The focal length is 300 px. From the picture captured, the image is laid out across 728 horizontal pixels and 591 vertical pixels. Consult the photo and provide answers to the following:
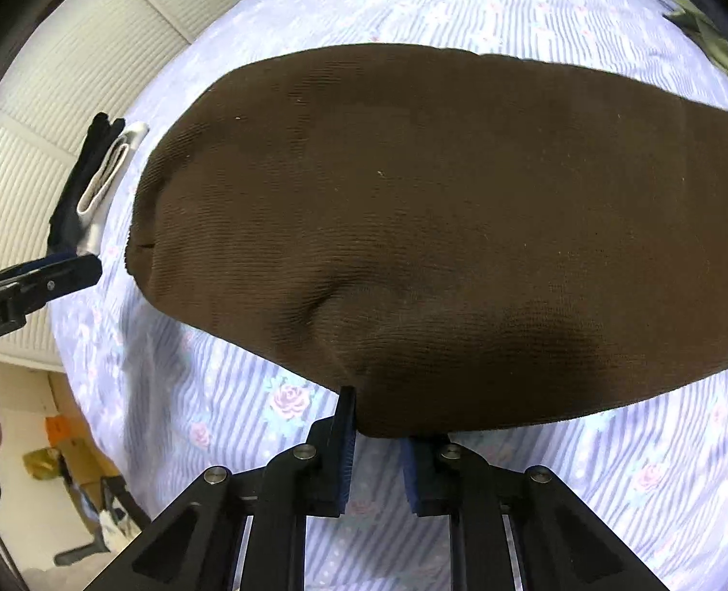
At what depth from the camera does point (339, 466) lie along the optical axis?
0.227ft

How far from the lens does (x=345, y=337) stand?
0.337 ft

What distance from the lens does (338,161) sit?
0.359ft

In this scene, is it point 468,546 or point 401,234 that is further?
point 401,234

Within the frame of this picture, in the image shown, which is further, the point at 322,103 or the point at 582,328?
the point at 322,103

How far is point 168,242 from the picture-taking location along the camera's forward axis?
0.471 ft

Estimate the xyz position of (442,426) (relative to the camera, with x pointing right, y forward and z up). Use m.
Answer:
(0.025, 0.087, -0.042)

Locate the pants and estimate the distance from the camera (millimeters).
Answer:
(444, 215), 94 millimeters

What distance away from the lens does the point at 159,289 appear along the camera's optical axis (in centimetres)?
15.8

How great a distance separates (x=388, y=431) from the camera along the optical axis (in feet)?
0.309

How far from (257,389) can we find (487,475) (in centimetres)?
12.6

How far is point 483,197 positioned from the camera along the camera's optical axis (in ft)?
0.305

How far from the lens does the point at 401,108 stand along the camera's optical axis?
0.105 m

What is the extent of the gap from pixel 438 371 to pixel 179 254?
0.466 feet

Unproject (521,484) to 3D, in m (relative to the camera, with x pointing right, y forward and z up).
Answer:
(0.042, 0.059, -0.050)

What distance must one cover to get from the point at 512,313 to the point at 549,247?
0.092 ft

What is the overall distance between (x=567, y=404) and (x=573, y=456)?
55 millimetres

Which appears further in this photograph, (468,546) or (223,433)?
(223,433)
